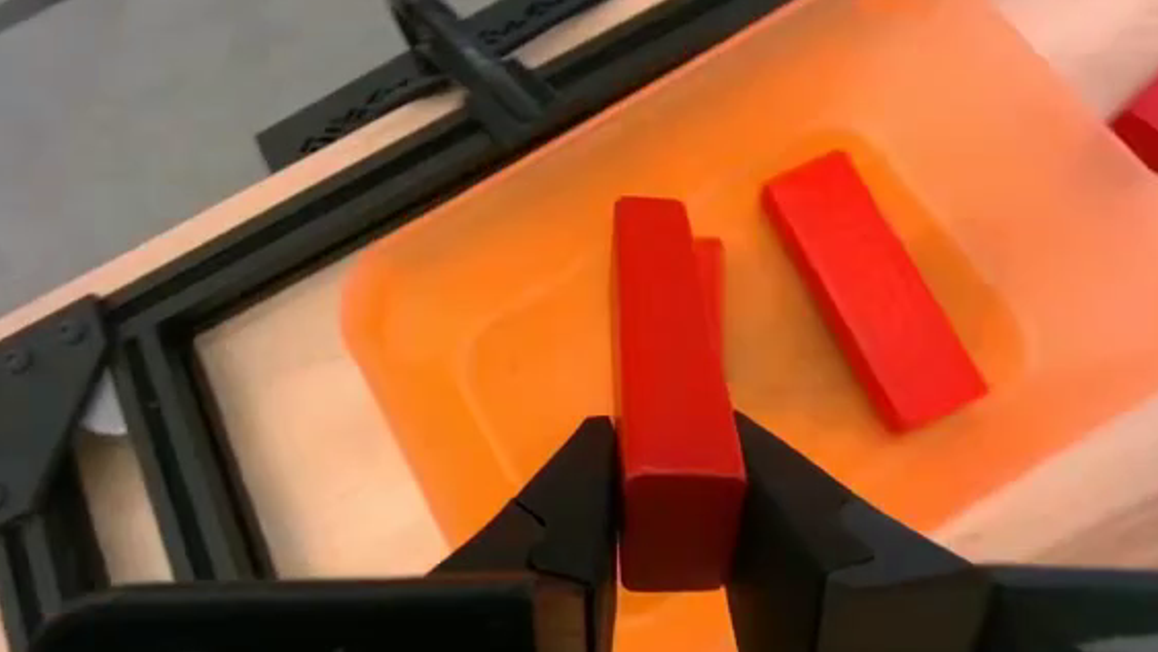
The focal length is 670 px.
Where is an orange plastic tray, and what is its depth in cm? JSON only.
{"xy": [1084, 280], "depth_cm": 21.5}
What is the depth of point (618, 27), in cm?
23.9
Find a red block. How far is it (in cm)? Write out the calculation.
Position in the image: (887, 321)
Edge pixels: (799, 167), (941, 416)
Size in the image = √((941 − 799)² + (416 − 167)²) = 287 px
Physical size ≈ 8.9 cm
Distance = focal length × physical size ÷ size in the image = 670 × 8.9 ÷ 287 = 20.8 cm
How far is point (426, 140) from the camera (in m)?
0.233
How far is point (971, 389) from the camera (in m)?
0.197
